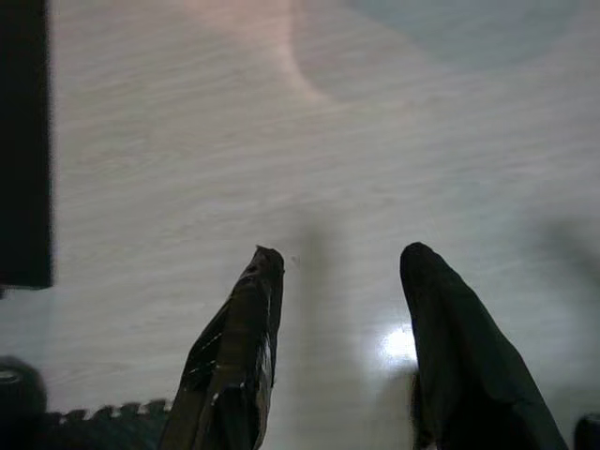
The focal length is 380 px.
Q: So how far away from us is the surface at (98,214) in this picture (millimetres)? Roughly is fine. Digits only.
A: 839
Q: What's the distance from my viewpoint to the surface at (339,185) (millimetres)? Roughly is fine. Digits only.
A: 724
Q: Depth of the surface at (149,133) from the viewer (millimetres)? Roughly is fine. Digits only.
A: 850
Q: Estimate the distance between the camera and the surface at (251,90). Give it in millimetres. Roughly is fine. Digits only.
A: 831
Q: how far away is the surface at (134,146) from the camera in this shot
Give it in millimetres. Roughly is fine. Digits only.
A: 852
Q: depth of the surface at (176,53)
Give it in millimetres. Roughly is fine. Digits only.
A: 882
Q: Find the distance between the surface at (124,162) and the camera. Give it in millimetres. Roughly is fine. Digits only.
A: 849
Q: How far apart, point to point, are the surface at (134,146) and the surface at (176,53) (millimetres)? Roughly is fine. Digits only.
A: 237
